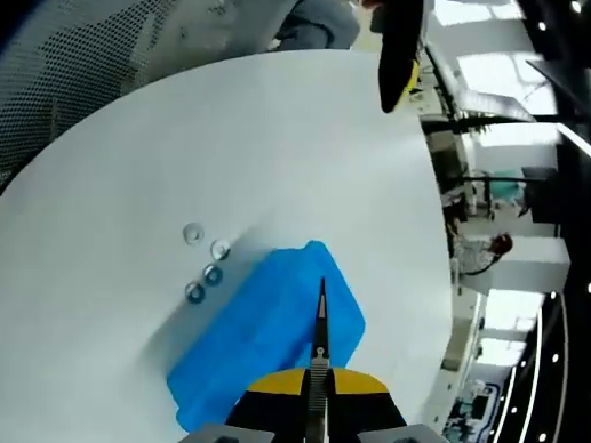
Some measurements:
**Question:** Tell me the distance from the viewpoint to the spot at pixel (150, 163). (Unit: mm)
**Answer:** 145 mm, roughly.

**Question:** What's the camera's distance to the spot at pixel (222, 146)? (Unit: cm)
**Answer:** Around 18.6 cm.

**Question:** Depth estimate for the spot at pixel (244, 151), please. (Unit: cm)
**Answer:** Depth: 20.1 cm.

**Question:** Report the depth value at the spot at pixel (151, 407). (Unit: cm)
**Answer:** 11.9 cm.

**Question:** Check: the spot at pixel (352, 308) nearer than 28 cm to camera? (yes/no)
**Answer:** yes

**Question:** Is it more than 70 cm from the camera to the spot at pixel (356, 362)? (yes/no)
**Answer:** no

